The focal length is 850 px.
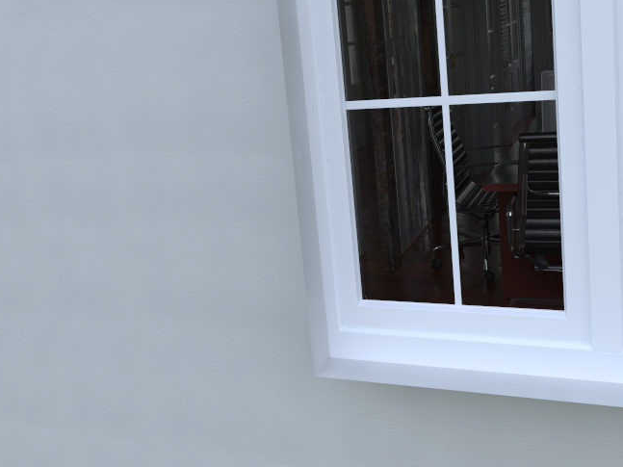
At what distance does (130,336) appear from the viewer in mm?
2922

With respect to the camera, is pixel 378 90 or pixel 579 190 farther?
pixel 378 90

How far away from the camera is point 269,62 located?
8.04 ft

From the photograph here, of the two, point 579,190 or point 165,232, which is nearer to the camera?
point 579,190

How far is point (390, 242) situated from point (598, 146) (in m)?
3.25

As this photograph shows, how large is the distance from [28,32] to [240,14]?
787 millimetres

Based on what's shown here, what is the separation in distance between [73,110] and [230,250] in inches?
27.8

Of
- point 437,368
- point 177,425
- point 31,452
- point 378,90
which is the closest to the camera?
point 437,368

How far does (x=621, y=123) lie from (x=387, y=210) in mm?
3214

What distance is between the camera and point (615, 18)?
6.50ft

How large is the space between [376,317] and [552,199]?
1801 mm

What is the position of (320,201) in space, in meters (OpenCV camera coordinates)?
(0.02, -0.09, 2.37)

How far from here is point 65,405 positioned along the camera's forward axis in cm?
312

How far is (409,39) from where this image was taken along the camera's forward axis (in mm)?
5822

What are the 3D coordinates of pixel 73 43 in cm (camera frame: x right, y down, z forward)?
(-77, -61, 268)

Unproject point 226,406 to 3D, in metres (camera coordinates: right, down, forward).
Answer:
(-0.28, 0.57, 2.85)

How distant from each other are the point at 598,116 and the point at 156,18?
1305 mm

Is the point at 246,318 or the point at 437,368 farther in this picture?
the point at 246,318

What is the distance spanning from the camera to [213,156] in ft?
8.55

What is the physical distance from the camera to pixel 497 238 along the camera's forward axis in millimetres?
5278

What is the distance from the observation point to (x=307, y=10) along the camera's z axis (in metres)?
2.22

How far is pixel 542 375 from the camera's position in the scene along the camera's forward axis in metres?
2.28

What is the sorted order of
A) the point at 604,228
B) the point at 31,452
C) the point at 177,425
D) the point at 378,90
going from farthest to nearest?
the point at 378,90 → the point at 31,452 → the point at 177,425 → the point at 604,228
